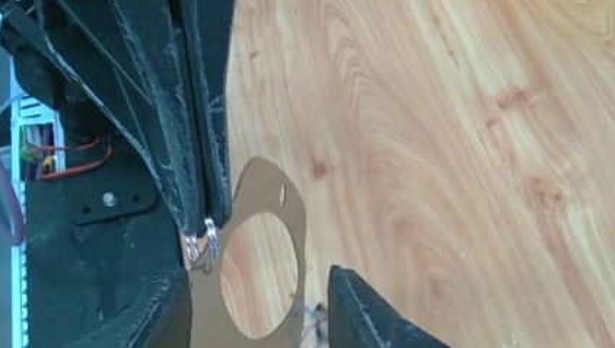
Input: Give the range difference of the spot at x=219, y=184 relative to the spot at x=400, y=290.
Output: -27.3 cm.
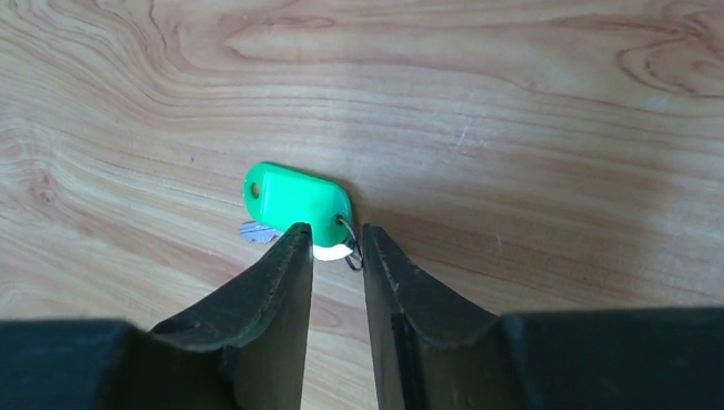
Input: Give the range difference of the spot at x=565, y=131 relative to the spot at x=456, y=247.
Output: -2.1 cm.
